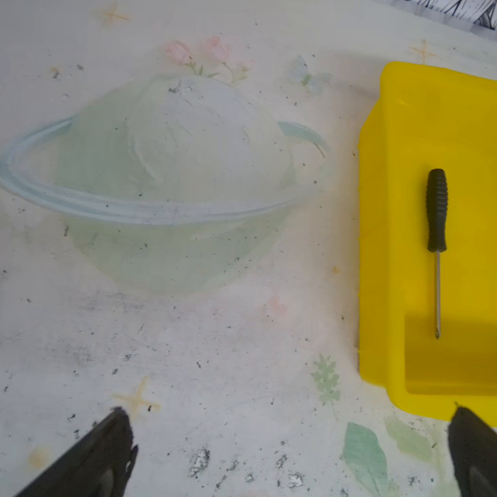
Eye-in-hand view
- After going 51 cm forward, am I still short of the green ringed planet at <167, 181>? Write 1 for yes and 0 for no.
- 0
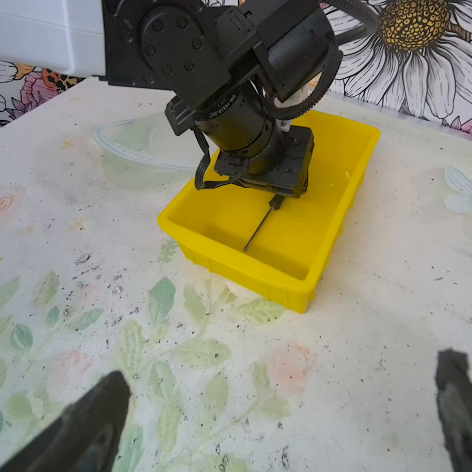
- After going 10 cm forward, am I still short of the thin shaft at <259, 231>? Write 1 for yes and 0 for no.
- 1
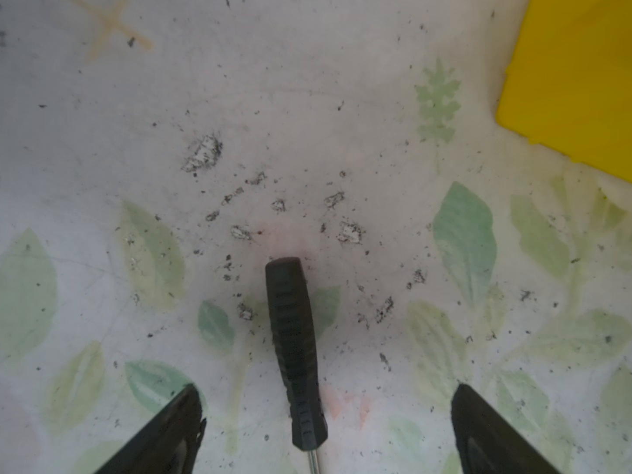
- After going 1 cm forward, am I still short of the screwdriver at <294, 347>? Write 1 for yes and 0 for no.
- 1
